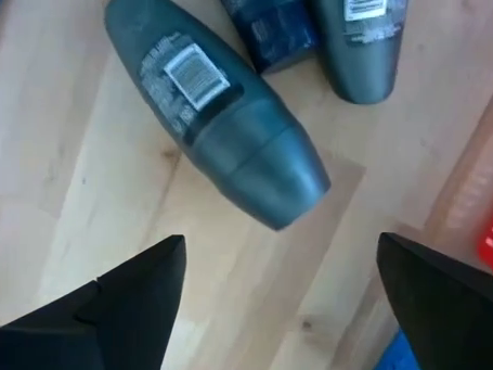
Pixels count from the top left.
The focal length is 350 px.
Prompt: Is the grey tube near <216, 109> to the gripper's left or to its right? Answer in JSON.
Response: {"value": "left"}

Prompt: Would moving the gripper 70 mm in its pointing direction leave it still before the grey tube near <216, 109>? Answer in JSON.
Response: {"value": false}

